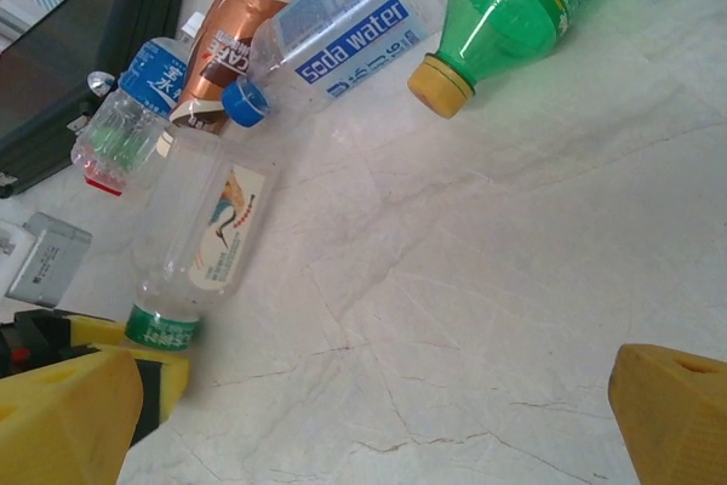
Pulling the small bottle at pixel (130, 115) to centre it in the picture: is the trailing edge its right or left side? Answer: Left
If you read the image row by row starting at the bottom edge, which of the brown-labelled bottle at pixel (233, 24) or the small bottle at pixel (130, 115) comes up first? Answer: The small bottle
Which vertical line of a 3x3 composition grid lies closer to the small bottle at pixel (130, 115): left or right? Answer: Left
